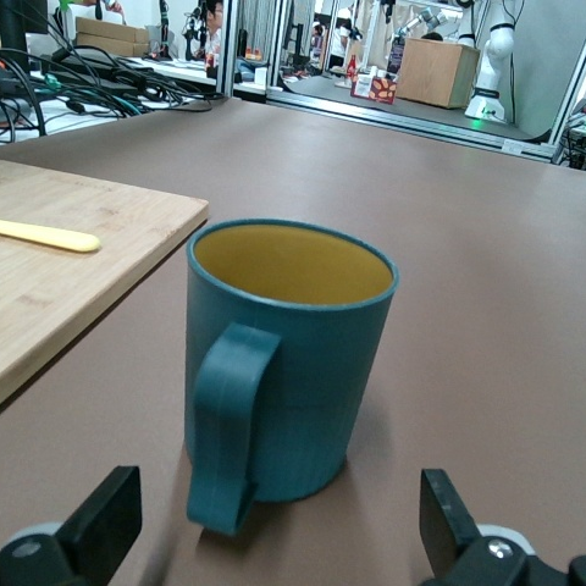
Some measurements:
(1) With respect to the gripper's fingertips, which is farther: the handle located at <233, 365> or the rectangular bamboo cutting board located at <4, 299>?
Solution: rectangular bamboo cutting board
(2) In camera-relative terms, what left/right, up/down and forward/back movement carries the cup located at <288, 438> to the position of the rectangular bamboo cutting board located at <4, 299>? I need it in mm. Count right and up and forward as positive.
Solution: -163, 50, 89
